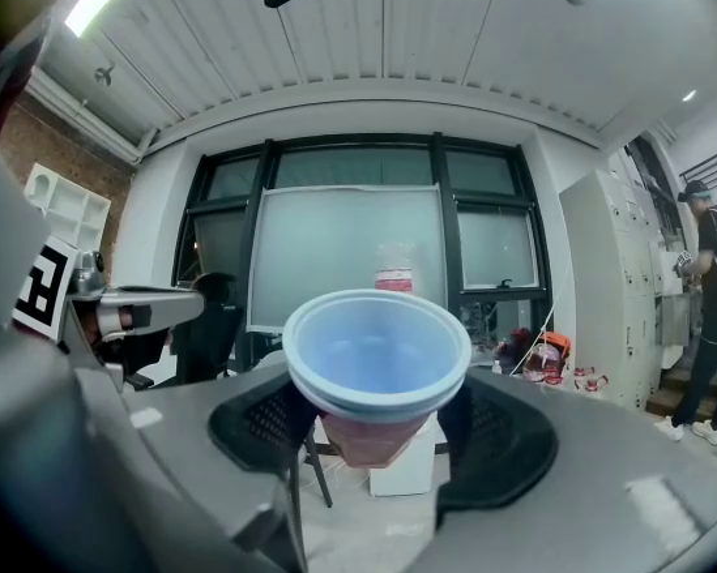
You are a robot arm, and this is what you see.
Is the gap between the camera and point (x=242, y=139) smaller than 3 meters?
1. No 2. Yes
2.

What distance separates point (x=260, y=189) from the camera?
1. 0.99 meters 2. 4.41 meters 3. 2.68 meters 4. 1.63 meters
4.

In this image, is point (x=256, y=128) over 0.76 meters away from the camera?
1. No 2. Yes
2.

